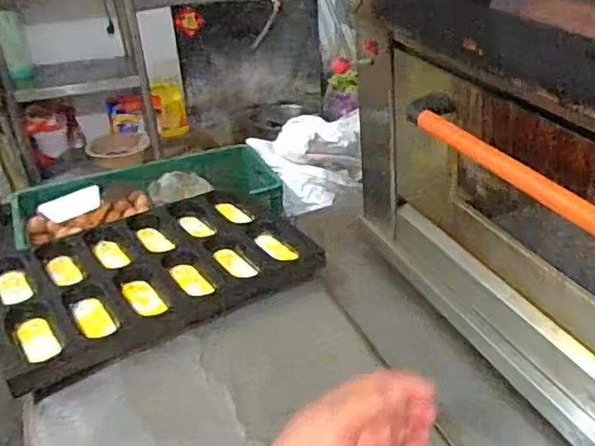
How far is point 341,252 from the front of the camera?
53.69 inches

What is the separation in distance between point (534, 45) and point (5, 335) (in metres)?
1.015

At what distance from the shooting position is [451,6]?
0.855 m

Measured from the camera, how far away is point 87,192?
1.813 metres

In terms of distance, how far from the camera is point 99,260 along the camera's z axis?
4.456ft

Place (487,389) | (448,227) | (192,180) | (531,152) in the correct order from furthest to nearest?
(192,180), (448,227), (487,389), (531,152)

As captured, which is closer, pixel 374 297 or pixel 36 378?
pixel 36 378

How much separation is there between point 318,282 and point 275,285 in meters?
0.089

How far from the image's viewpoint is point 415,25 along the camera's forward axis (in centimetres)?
98.4

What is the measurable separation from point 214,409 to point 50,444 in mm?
239

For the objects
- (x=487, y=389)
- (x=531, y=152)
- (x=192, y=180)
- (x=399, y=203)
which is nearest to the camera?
(x=531, y=152)

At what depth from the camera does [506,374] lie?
0.982 m

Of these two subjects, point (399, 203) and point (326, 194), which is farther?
point (326, 194)

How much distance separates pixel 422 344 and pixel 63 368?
0.625 metres

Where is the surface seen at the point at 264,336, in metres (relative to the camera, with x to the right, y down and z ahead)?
(-0.058, 0.208, 1.134)

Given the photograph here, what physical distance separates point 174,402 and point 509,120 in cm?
68.3

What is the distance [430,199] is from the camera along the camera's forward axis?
1.137m

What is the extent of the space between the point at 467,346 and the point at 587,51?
0.594 m

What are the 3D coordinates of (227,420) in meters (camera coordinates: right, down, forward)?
(-0.107, 0.312, 0.983)

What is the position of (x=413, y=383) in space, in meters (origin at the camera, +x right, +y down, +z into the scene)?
(0.080, 0.112, 0.413)

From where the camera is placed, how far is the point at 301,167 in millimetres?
1811

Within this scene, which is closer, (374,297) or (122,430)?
(122,430)

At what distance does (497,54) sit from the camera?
0.798 meters
